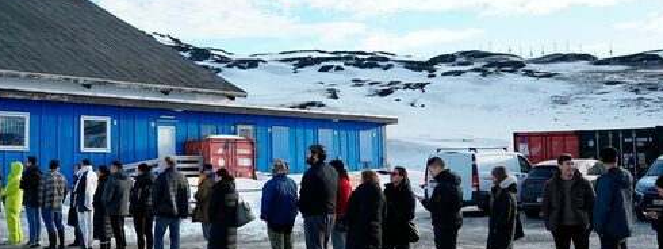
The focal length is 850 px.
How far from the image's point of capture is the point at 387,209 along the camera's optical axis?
9823 mm

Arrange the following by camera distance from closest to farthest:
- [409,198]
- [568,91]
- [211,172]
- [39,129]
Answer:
[409,198] < [211,172] < [39,129] < [568,91]

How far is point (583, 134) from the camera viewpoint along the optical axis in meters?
29.5

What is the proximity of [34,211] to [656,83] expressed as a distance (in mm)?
71586

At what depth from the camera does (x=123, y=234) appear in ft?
41.9

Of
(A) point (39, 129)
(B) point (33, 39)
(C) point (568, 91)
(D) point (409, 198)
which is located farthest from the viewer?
(C) point (568, 91)

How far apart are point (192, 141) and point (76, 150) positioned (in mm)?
3626

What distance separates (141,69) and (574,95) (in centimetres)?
5414

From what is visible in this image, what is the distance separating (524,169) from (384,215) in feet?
45.5

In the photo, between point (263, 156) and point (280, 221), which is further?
point (263, 156)

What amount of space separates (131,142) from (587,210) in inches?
654

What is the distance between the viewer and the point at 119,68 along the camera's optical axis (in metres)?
26.9

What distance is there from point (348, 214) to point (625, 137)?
20.8m

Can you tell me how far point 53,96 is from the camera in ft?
70.8

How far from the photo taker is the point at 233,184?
36.8 feet

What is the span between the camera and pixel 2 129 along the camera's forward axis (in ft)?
68.5

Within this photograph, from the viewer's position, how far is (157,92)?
87.7 feet

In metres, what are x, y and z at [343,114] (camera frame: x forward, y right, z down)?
(29.82, 0.39, -0.36)

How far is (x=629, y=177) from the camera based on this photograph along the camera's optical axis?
8812 millimetres

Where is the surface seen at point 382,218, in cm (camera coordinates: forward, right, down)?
(976, 57, 106)

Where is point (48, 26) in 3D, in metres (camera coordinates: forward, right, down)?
(29.65, -10.10, -3.49)

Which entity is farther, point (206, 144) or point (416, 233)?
point (206, 144)
